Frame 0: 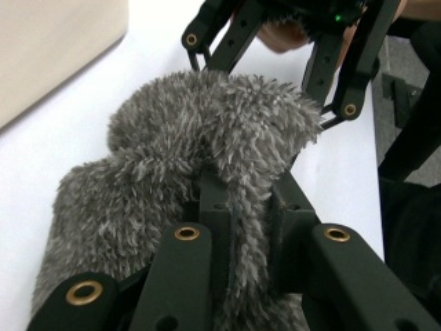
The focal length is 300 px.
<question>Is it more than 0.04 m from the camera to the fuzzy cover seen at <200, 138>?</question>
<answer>yes</answer>
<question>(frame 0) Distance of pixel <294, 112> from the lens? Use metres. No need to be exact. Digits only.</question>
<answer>0.09</answer>
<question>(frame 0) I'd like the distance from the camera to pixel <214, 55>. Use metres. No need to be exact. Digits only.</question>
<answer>0.15</answer>
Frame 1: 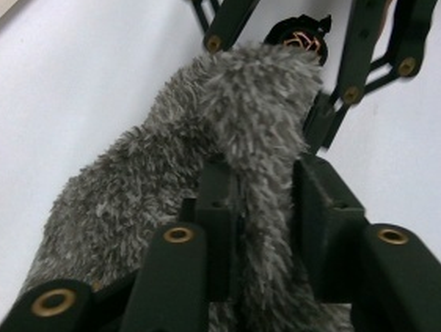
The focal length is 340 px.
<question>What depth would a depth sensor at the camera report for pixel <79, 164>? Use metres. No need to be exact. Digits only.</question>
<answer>0.19</answer>
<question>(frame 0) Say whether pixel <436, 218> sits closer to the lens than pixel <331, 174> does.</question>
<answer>no</answer>
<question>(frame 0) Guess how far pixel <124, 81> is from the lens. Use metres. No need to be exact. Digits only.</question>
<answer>0.28</answer>
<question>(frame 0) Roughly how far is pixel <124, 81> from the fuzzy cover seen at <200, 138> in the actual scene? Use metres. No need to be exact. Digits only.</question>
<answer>0.21</answer>
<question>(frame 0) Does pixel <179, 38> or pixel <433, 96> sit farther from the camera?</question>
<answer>pixel <433, 96></answer>
